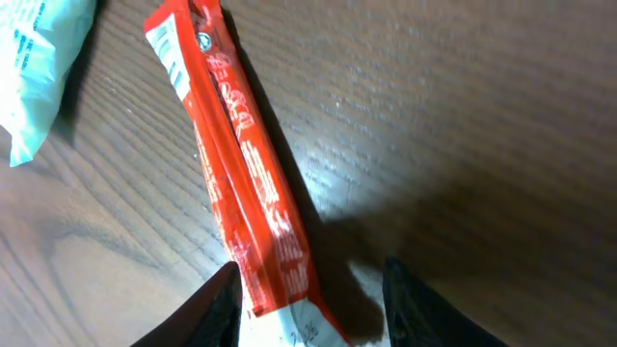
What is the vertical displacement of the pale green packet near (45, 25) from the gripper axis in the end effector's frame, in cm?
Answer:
up: 7.3 cm
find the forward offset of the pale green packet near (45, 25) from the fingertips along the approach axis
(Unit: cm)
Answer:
about 7.1 cm
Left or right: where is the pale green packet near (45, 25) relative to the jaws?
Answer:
left
